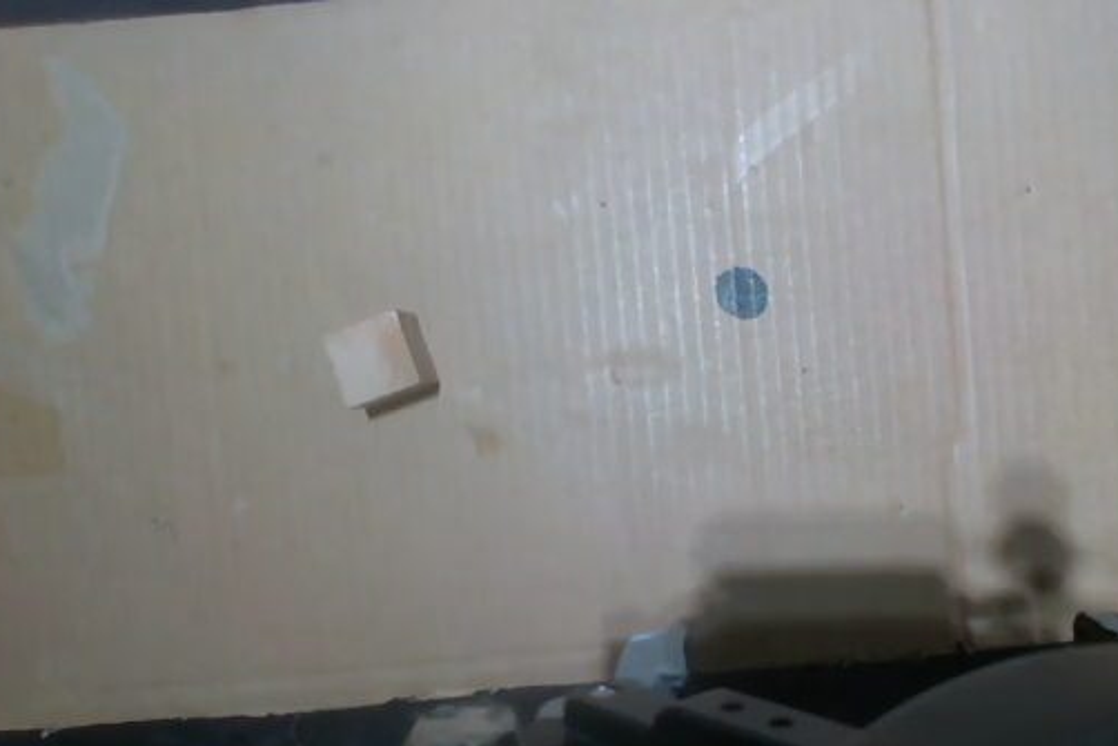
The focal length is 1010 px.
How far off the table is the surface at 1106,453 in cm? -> 0.0 cm
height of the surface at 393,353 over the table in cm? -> 2.7 cm
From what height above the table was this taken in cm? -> 41.8 cm
